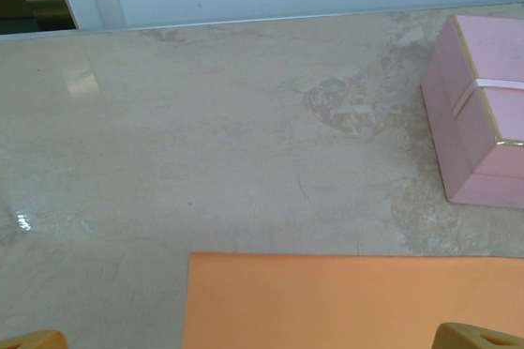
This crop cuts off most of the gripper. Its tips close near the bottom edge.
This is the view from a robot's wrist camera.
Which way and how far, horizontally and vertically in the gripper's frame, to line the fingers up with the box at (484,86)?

Right by 16.6 centimetres and up by 3.8 centimetres.

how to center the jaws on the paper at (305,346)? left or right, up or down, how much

Right by 3.6 centimetres and down by 10.2 centimetres.

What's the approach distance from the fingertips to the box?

19.6 centimetres.

